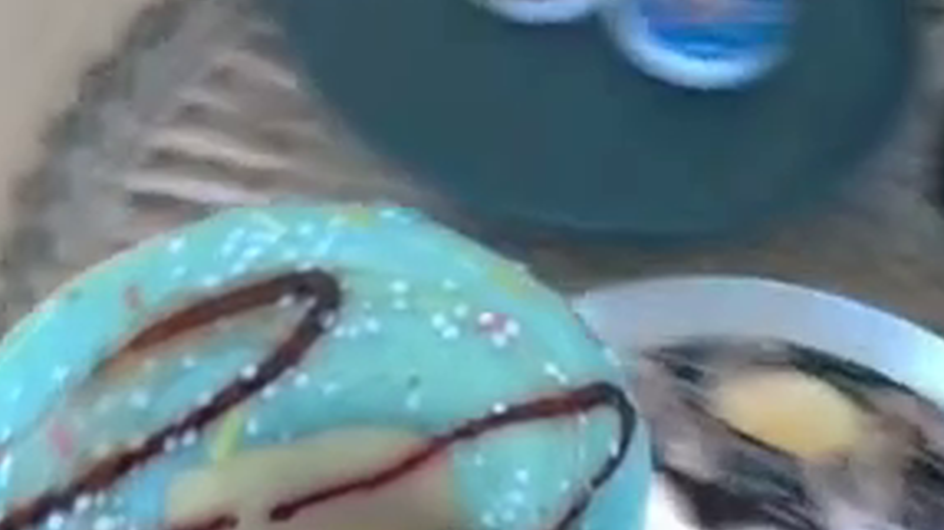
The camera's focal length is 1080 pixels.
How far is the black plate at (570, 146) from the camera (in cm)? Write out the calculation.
Real size ≈ 17.8 cm
Edge pixels: (291, 37), (912, 37)
Size in pixels = 912 - 291 = 621 px
Depth = focal length × real size / size in pixels = 1080 × 17.8 / 621 = 31.0 cm
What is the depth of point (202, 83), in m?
0.306
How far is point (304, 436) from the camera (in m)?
0.104
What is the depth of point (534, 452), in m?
0.106
